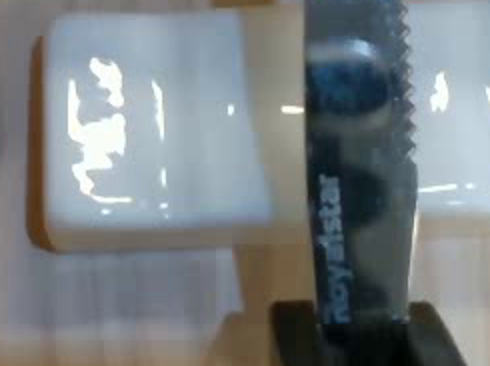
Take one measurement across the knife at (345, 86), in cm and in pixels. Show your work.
Real size ≈ 1.4 cm
Edges: (306, 87), (408, 85)
Size in the image = √((408 - 306)² + (87 - 85)²) = 102 px
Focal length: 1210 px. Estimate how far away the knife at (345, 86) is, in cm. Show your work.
Depth = focal length · real size / size in the image = 1210 · 1.4 / 102 = 16.6 cm
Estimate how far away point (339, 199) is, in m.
0.172
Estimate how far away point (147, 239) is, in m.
0.221
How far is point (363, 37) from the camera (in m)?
0.170
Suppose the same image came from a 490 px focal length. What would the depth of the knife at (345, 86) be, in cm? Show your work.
Depth = focal length · real size / size in the image = 490 · 1.4 / 102 = 6.7 cm
